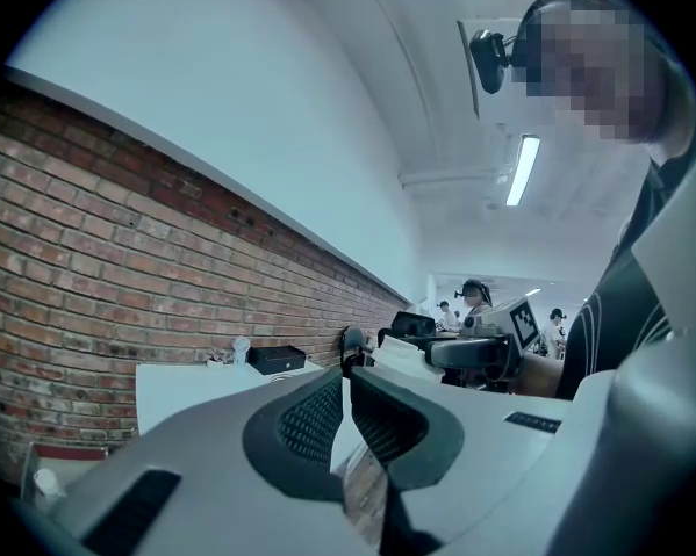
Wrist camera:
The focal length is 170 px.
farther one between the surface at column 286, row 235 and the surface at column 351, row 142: surface at column 351, row 142
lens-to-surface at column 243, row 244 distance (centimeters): 67
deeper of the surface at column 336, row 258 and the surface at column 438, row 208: surface at column 438, row 208
